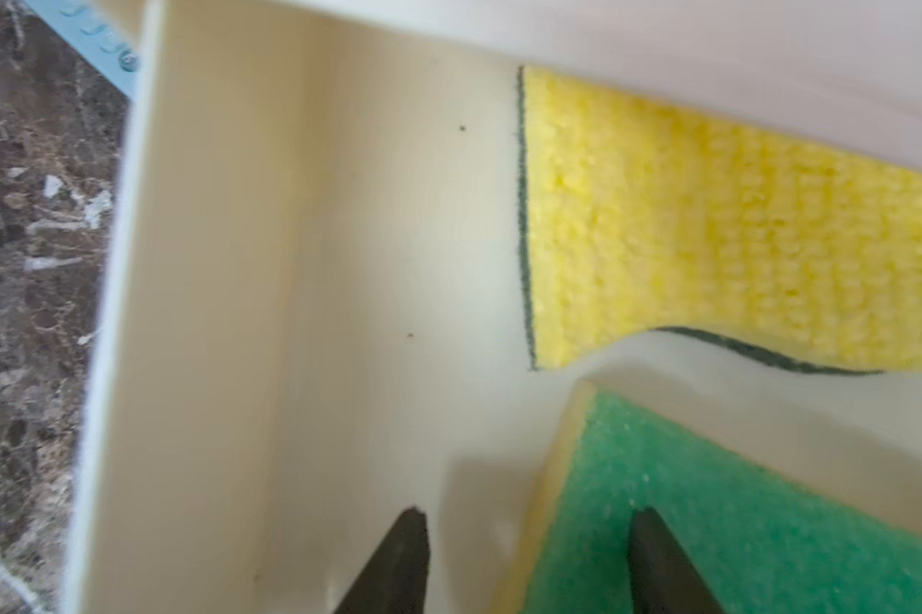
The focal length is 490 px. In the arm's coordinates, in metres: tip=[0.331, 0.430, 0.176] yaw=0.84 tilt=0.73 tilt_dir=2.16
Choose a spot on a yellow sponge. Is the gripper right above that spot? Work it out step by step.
Yellow sponge: pixel (697, 222)
Going straight down, the gripper lands at: (528, 536)
Error right in the picture ≈ 0.031 m
Error up in the picture ≈ 0.058 m
Picture right, in the arm's axes = (cos(yaw), sin(yaw)) = (cos(0.84), sin(0.84)) = (0.667, 0.745)
Picture up, in the arm's axes = (-sin(yaw), cos(yaw)) = (-0.745, 0.667)
Move = error right × picture right + error up × picture up = 0.031 × (0.667, 0.745) + 0.058 × (-0.745, 0.667) = (-0.023, 0.062) m
Goal = tip + move = (0.331, 0.430) + (-0.023, 0.062) = (0.308, 0.492) m
Length of the move = √((-0.023)² + 0.062²) = 0.066 m
Lined up (within 0.02 m)? 0.066 ≥ 0.02, so no
